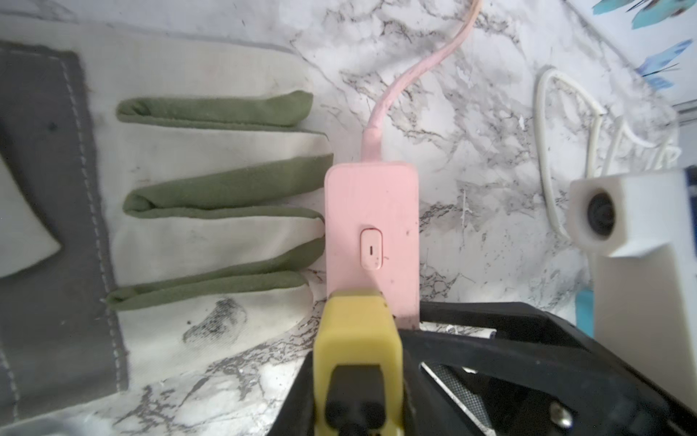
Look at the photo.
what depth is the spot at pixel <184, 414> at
approximately 116 millimeters
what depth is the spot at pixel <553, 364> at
approximately 90 millimeters
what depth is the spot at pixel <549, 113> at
approximately 263 millimeters
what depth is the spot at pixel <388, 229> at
approximately 100 millimeters
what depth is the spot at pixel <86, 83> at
approximately 95 millimeters
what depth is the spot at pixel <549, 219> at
approximately 265 millimeters
